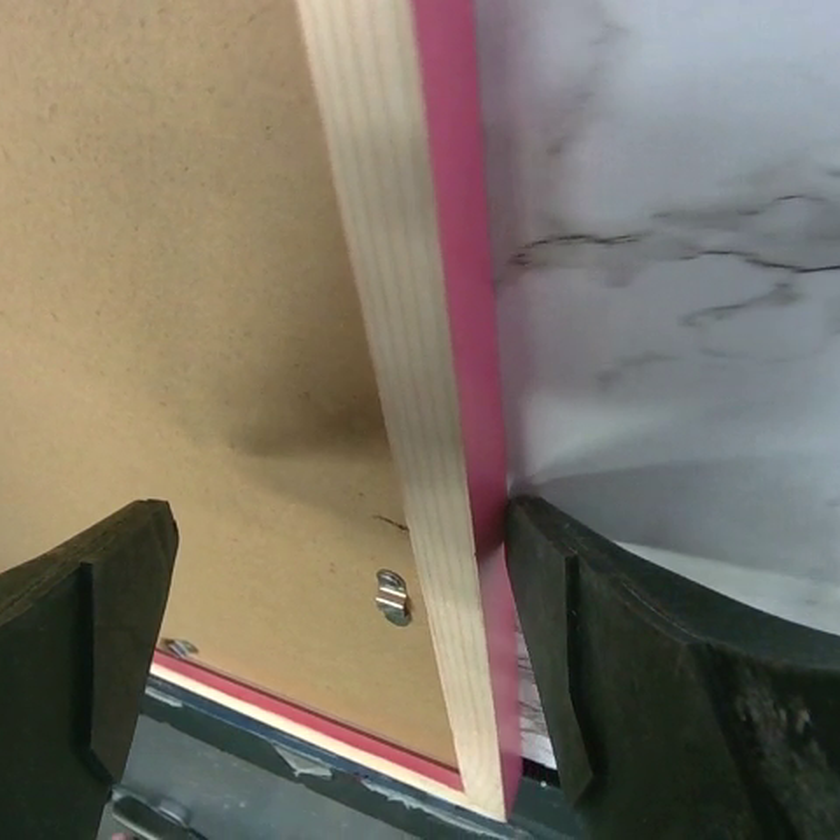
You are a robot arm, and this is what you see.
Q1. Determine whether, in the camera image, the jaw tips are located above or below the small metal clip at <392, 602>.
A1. above

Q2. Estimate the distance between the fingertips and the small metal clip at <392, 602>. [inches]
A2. 2.2 in

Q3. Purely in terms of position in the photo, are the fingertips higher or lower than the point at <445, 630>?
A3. higher

